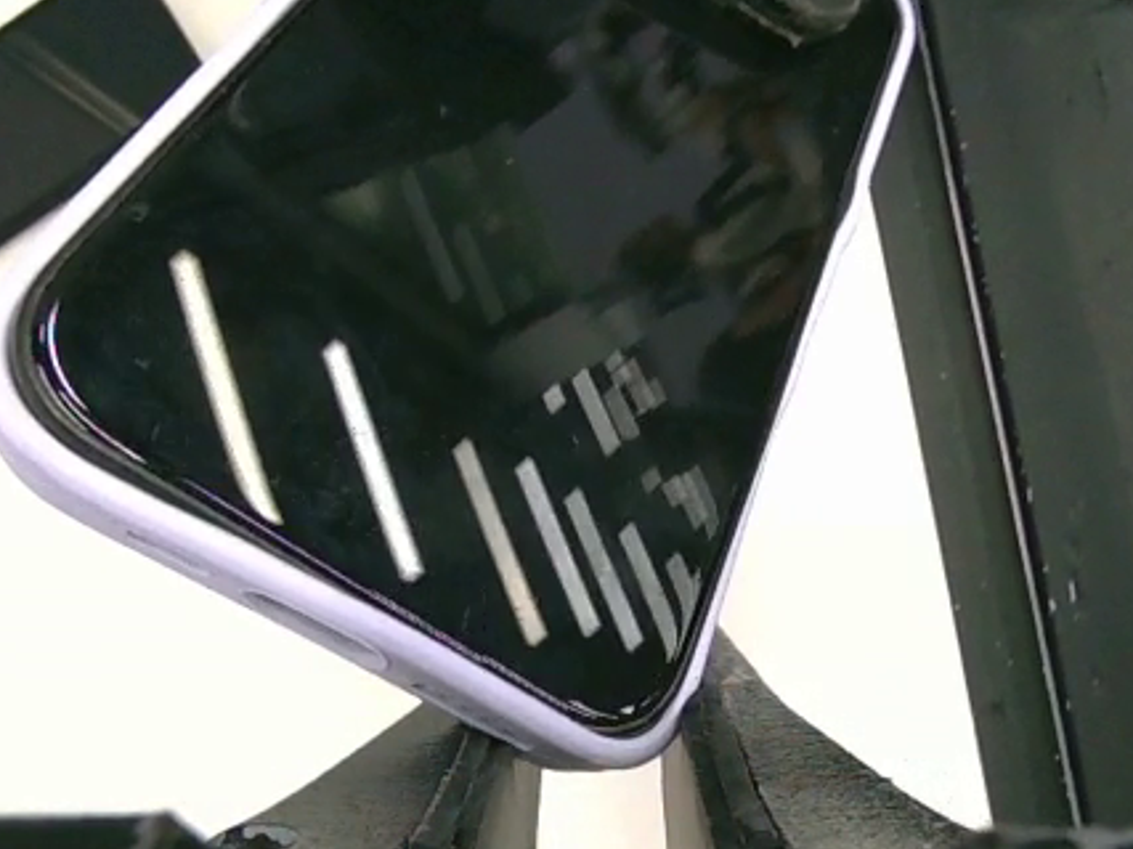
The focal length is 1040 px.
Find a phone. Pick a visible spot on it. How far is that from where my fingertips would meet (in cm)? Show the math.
Where the fingertips would meet: at (612, 640), depth ≈ 14.9 cm
Phone: at (407, 343), depth ≈ 10.6 cm
Ahead = object depth − fingertip depth = 10.6 − 14.9 = -4.3 cm
Right of the fingertips ≈ -2.1 cm
Down from the fingertips ≈ -3.5 cm
Straight-line distance = √(ahead² + right² + down²) = √((-4.3)² + (-2.1)² + (-3.5)²) = 5.9 cm
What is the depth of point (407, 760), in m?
0.092
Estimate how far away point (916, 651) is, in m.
0.408
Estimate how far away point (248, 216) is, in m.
0.100
